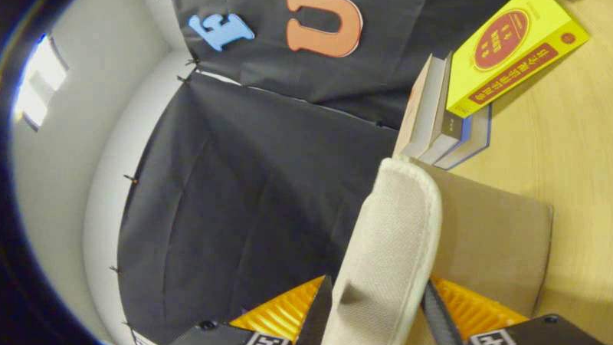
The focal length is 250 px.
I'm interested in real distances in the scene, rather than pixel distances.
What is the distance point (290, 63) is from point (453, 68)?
82.1 centimetres

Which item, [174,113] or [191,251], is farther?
[174,113]

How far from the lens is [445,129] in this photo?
1.144ft

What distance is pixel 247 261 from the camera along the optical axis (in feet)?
3.615

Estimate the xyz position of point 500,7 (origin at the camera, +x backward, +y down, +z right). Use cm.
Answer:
(-32.2, -48.3, 42.6)

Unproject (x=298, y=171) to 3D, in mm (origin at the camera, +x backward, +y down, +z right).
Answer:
(-1173, -6, -39)

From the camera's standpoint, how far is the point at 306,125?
1206 mm

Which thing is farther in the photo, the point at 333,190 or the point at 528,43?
the point at 333,190

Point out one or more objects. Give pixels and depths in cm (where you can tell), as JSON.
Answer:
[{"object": "box lid", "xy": [382, 269], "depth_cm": 11.2}, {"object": "wooden table", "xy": [597, 139]}]

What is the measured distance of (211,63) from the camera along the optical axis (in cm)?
140.9

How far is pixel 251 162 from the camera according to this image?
4.098 feet

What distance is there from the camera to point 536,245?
0.391 ft

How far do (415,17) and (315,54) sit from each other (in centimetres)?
46.3

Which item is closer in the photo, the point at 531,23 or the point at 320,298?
the point at 320,298

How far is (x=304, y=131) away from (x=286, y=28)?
56.9 centimetres

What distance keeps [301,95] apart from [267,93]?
0.808 ft

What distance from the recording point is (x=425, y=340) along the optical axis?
0.097 meters

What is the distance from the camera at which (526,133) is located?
0.205m
